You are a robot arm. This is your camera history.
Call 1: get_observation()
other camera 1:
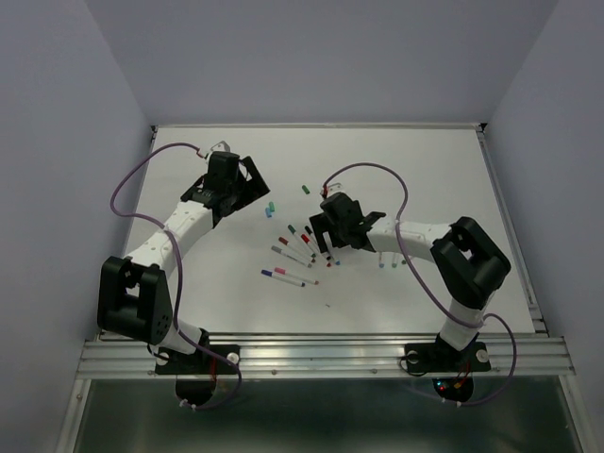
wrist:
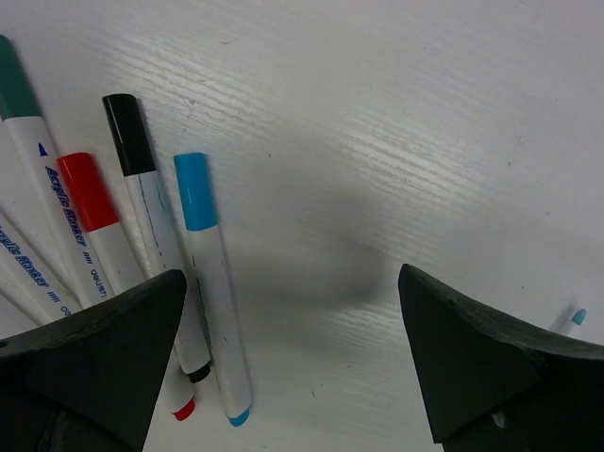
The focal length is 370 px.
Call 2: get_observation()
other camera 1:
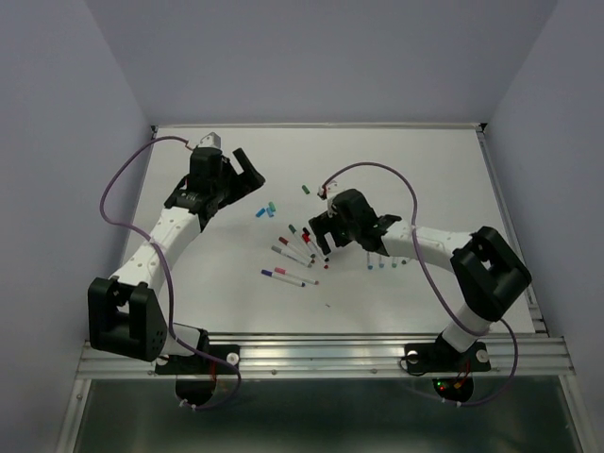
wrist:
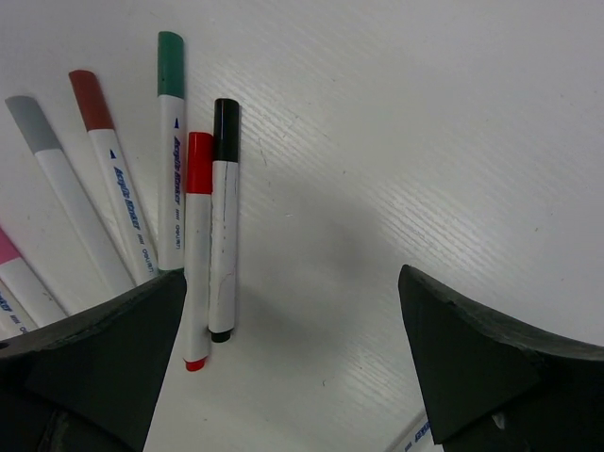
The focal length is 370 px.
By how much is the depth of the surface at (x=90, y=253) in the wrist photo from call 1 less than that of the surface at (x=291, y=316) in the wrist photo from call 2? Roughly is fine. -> 4cm
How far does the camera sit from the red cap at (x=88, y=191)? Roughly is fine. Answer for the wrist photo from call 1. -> Approx. 15cm
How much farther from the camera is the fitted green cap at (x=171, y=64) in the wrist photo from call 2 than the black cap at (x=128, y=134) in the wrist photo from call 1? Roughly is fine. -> 4cm
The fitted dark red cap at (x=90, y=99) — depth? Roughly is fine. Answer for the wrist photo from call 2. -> Approx. 18cm
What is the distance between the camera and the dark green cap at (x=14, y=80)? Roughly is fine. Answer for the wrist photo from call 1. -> Approx. 14cm
